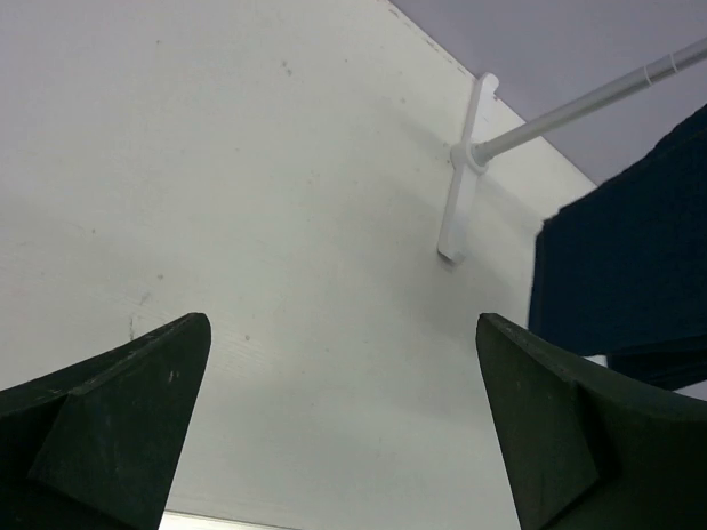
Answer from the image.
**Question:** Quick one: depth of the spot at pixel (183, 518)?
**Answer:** 33.9 centimeters

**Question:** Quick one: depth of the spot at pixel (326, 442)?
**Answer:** 42.0 centimeters

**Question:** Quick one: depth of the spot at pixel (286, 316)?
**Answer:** 43.0 centimeters

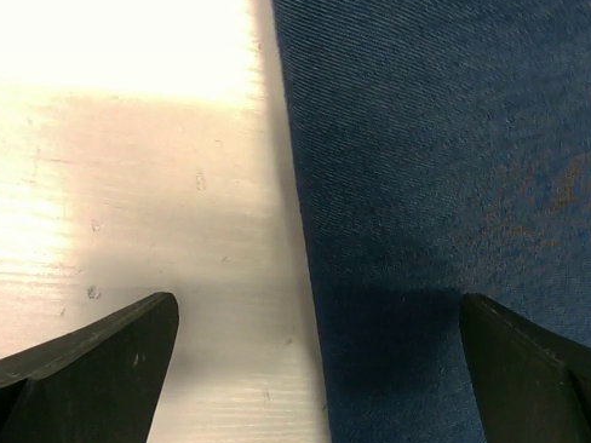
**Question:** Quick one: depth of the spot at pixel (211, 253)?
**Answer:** 14.5 centimeters

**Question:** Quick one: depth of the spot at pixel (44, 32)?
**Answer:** 12.4 centimeters

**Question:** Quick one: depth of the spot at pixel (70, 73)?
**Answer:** 12.7 centimeters

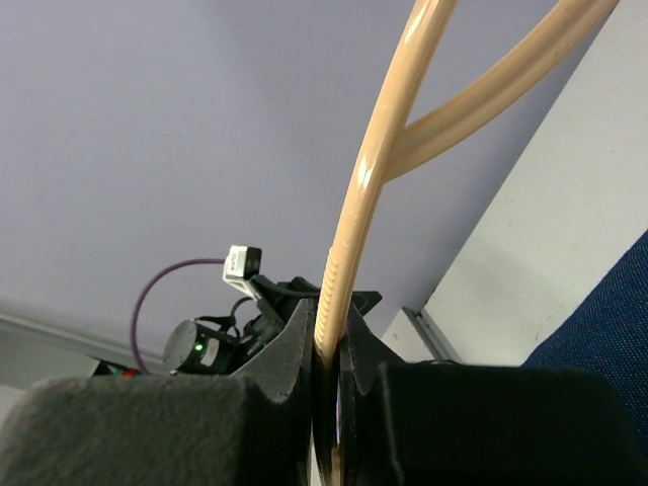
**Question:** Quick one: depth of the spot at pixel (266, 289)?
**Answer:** 45.1 centimeters

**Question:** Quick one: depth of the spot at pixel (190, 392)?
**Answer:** 3.4 centimeters

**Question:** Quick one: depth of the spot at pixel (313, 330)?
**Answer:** 10.8 centimeters

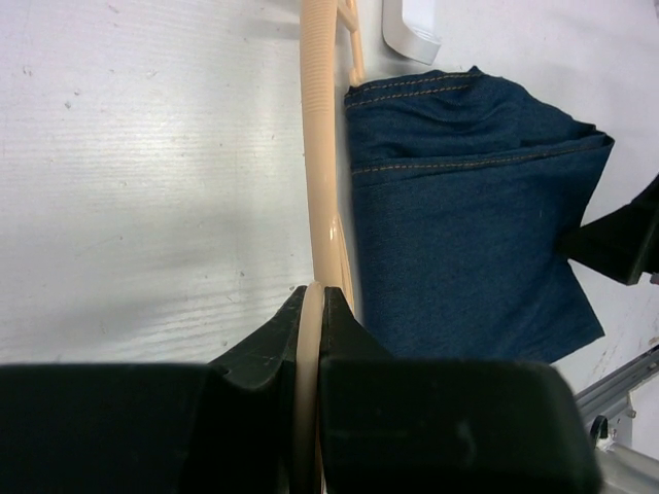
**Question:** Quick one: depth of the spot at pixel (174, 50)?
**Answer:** 19.7 centimeters

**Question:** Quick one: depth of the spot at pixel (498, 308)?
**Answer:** 32.1 centimeters

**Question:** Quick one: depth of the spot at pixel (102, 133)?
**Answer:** 18.4 centimeters

